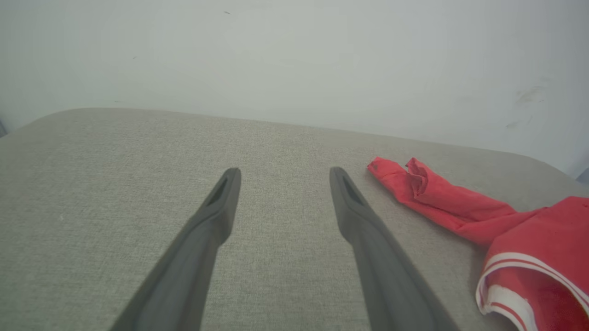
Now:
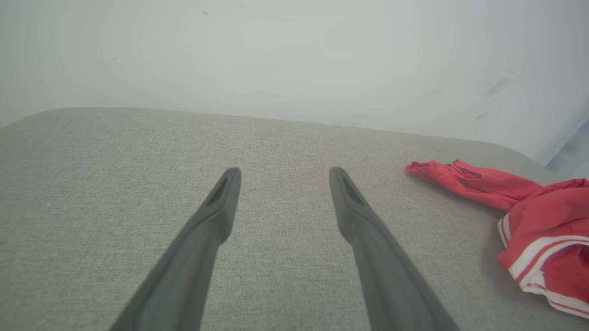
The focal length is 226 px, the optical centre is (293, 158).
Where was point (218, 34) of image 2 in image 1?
[238, 34]
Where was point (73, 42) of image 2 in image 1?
[92, 40]
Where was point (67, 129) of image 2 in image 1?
[84, 132]
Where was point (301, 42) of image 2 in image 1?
[324, 44]
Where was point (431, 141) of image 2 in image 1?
[462, 153]
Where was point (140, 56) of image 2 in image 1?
[158, 56]
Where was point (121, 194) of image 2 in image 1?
[137, 208]
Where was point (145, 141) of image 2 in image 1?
[163, 148]
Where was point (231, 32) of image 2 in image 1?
[252, 33]
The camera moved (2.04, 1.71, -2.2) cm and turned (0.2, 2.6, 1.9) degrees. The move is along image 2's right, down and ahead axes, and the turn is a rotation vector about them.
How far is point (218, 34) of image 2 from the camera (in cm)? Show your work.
Match in image 1: (238, 34)
Lens distortion: small
With the camera's turn undone = (238, 34) rotated by (-0.2, -2.6, -1.9) degrees = (223, 36)
Shift in x = 223 − 218 = 5 px, too small to triangulate
Depth by eye ≈ 50.5 cm
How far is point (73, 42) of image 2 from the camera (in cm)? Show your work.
Match in image 1: (92, 40)
Lens distortion: too large to triangulate
Depth by eye ≈ 47.4 cm
